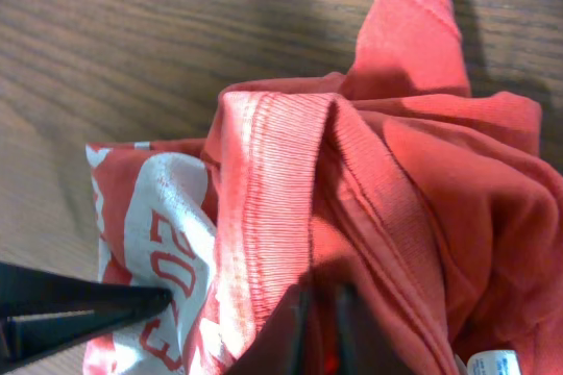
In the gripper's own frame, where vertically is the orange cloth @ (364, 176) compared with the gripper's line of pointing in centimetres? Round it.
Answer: up: 3
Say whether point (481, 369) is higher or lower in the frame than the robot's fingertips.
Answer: lower
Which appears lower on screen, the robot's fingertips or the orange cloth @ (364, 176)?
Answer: the robot's fingertips
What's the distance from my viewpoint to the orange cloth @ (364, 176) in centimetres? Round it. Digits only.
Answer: 9
